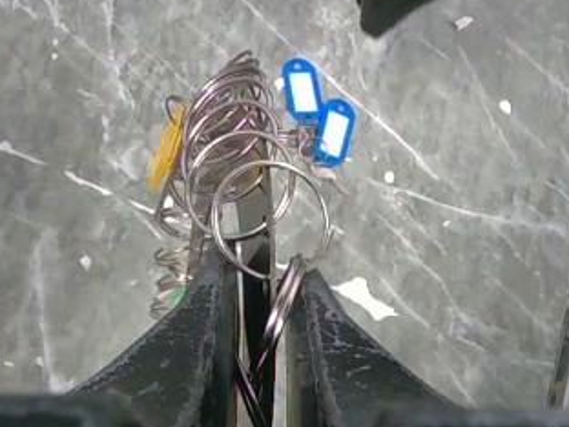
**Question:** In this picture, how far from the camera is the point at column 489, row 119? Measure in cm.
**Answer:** 49.3

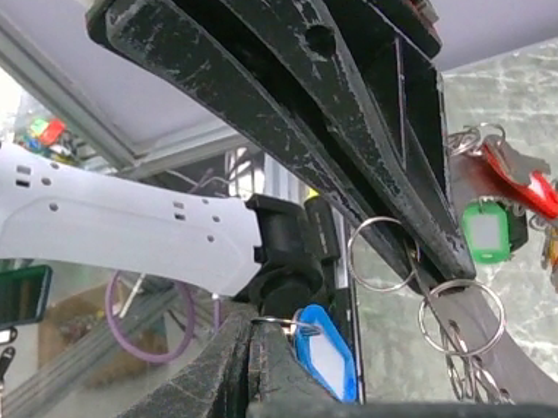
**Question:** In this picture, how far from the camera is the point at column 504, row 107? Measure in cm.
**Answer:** 59.7

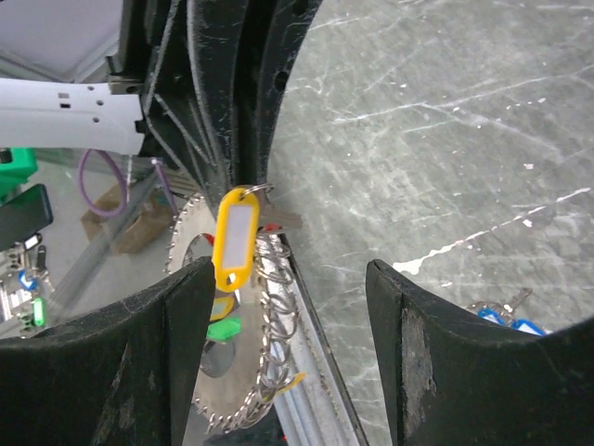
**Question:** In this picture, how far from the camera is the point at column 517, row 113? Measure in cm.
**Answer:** 38.4

